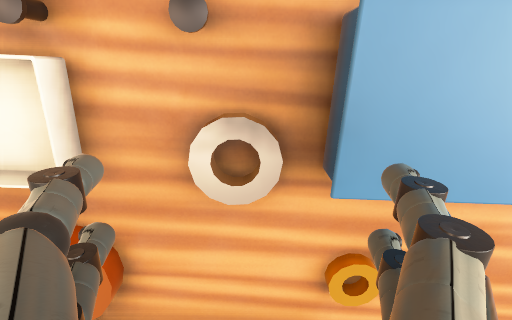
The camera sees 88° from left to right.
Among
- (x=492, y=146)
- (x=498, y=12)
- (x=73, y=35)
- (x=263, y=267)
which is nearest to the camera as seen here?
(x=498, y=12)

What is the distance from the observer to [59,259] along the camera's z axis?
61 mm

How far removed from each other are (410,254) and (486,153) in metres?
0.20

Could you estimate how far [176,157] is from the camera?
262 mm

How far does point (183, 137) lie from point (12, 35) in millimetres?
162

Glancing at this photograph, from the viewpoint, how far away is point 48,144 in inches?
9.98

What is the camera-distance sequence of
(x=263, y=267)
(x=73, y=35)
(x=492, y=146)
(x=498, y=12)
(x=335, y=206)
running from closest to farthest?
(x=498, y=12), (x=492, y=146), (x=73, y=35), (x=335, y=206), (x=263, y=267)

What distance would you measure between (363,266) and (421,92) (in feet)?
0.62

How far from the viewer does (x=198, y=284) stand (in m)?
0.32

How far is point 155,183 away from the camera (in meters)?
0.27

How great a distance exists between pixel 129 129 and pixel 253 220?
0.15 m

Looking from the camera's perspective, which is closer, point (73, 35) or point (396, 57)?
point (396, 57)

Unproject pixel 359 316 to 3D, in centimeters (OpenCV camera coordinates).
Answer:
(13.0, 19.7, 33.5)

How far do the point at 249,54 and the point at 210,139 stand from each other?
81mm

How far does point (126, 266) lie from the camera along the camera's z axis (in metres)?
0.31

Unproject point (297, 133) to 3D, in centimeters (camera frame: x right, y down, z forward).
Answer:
(4.0, -2.5, 25.5)

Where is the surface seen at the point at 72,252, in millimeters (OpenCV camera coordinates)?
(-78, 39, 113)

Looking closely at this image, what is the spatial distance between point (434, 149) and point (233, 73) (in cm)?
17.4

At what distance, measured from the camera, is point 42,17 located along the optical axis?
0.22 m

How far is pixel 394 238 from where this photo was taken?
0.13m

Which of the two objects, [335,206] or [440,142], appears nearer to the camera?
[440,142]

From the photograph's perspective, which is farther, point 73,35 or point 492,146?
point 73,35

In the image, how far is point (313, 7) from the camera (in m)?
0.22
